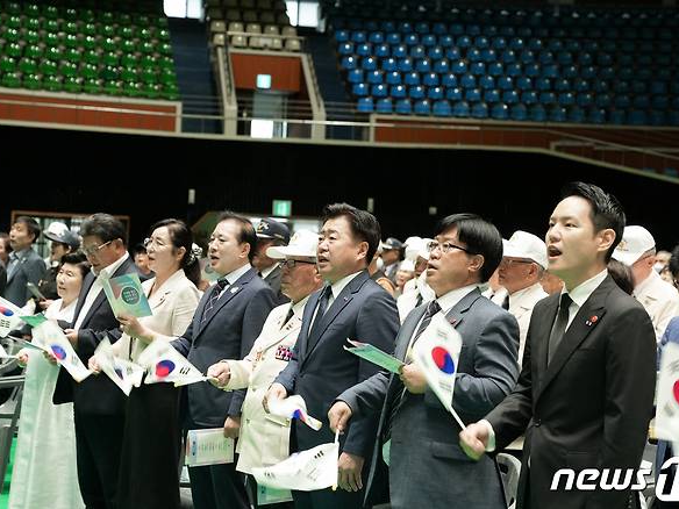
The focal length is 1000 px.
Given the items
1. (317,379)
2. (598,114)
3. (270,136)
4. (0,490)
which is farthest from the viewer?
(598,114)

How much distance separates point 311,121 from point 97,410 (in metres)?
10.8

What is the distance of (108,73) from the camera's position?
56.1 feet

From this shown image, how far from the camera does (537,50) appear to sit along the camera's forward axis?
19.8 metres

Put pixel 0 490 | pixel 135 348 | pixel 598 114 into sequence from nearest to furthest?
pixel 135 348, pixel 0 490, pixel 598 114

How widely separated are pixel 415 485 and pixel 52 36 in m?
16.4

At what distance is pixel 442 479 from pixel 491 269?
0.71 metres

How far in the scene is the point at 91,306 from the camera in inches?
200

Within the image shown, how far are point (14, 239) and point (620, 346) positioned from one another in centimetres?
702

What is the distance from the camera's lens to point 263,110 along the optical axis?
18688 mm

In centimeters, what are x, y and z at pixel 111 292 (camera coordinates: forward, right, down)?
(417, -95, 16)

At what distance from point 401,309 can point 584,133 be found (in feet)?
36.3

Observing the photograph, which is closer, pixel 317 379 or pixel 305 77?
pixel 317 379

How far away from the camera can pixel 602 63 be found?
19451mm

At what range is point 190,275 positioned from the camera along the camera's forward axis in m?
5.28

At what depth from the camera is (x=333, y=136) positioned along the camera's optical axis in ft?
49.7

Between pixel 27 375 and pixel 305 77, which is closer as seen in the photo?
pixel 27 375

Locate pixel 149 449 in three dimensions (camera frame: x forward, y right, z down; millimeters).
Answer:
(4366, -829, 849)

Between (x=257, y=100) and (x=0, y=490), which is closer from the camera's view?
(x=0, y=490)

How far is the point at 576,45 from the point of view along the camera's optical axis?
19946mm

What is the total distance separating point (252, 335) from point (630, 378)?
7.23 feet

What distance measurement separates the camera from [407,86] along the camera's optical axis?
60.0 ft

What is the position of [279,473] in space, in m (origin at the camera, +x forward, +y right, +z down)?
(3.27, -0.20, 0.71)
